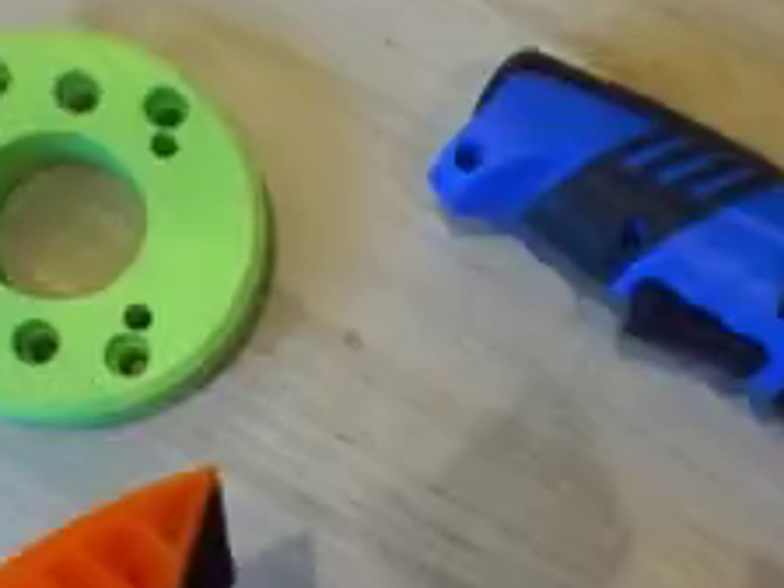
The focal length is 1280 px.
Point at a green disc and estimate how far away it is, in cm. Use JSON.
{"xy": [43, 99], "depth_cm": 28.5}
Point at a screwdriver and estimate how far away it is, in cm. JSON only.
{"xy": [768, 288], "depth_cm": 28.8}
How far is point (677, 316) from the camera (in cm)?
29.4
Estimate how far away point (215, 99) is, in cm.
31.2
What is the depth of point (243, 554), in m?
0.30
